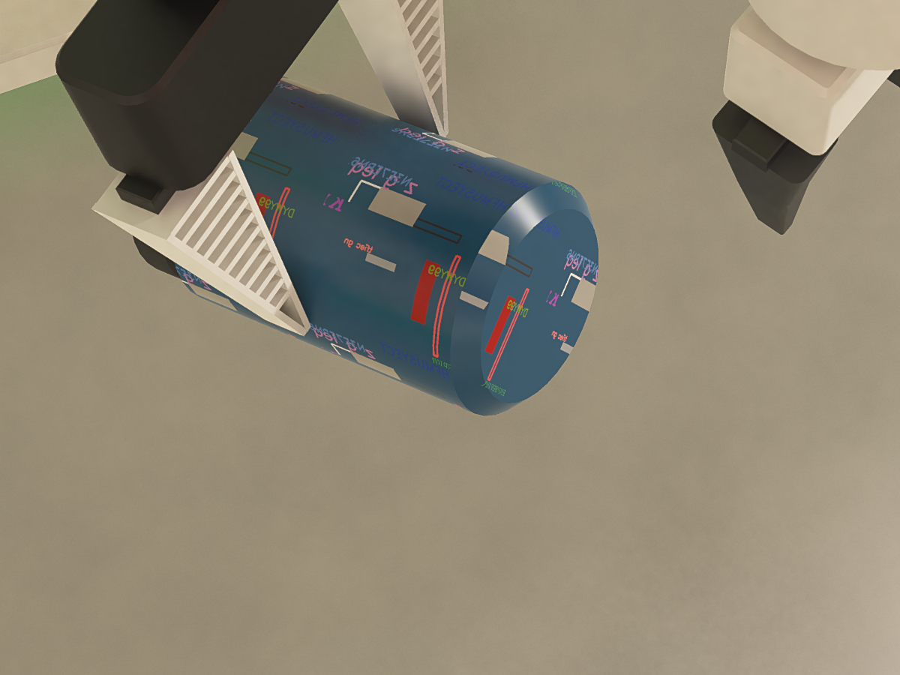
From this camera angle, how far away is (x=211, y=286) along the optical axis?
42.11 inches

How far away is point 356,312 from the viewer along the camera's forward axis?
1.034m

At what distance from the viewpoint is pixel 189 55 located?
0.938 m

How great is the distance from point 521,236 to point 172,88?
12.6cm

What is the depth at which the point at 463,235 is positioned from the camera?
3.334ft

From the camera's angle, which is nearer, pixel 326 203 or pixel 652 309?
pixel 326 203

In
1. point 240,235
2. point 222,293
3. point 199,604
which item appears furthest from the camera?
point 199,604

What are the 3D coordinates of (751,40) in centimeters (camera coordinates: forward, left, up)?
(86.9, -7.1, 7.0)

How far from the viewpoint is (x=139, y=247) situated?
108.5 cm

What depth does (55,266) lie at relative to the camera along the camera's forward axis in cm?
197.3

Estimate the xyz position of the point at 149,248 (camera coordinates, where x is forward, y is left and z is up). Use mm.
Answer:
(1082, 88, 26)

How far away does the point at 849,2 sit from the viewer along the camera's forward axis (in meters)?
0.836

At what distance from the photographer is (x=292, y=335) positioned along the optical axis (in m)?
1.069

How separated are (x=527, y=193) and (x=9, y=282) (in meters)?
0.981

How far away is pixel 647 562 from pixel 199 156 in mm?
1001

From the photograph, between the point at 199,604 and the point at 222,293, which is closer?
the point at 222,293

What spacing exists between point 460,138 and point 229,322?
160 mm
